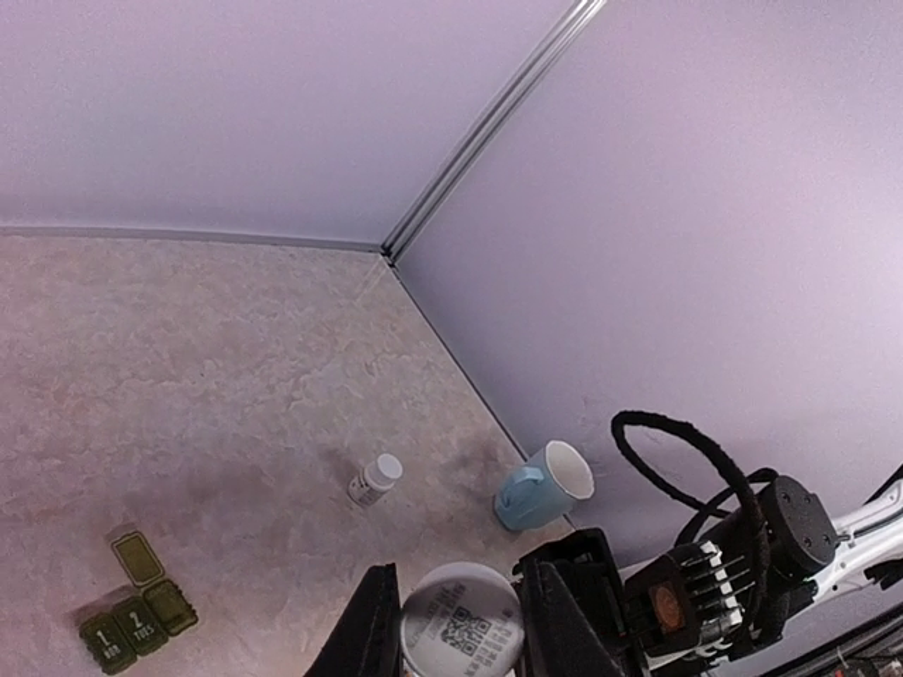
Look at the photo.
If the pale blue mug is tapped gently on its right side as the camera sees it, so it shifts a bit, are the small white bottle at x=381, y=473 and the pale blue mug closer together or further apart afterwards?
closer together
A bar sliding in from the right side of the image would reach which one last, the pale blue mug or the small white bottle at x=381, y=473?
the small white bottle
